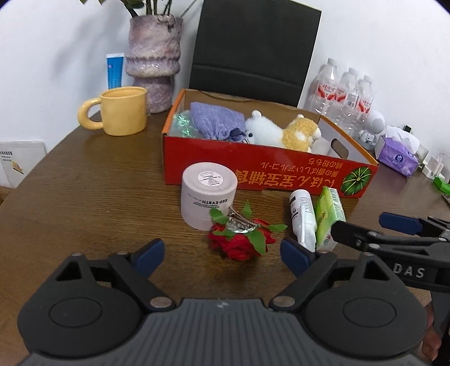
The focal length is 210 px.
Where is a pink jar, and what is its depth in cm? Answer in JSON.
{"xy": [207, 194], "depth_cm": 19.1}
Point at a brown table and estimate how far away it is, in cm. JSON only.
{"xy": [84, 197], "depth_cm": 22.4}
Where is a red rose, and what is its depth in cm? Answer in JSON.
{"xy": [239, 244], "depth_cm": 17.4}
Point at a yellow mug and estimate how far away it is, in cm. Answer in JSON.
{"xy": [123, 113], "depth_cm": 33.3}
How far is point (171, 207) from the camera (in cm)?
23.9
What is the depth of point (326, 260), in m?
0.09
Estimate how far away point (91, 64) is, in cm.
45.4
